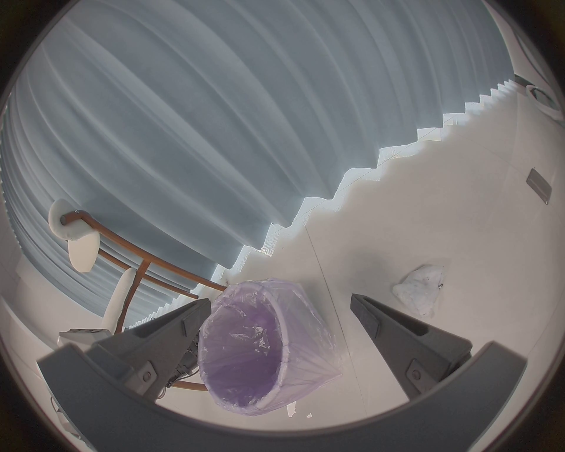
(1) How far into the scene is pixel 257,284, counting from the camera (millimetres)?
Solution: 248 mm
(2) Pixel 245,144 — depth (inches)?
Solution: 16.2 in
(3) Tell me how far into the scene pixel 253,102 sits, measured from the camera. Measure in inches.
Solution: 13.0 in
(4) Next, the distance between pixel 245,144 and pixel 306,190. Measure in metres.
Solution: 0.288 m
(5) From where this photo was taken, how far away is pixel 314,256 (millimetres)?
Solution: 496 mm
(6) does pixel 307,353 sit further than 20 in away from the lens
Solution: no
